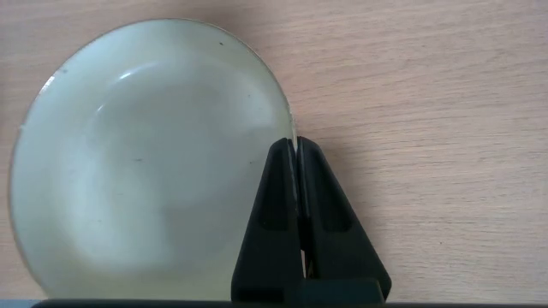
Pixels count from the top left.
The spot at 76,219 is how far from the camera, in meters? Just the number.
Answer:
0.159
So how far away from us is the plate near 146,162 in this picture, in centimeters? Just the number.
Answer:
16.3
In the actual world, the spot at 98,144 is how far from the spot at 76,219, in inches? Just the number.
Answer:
1.7
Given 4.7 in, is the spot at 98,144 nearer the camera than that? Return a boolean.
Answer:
false
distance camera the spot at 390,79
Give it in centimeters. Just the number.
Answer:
15.7
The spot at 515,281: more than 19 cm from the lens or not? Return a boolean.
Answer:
false
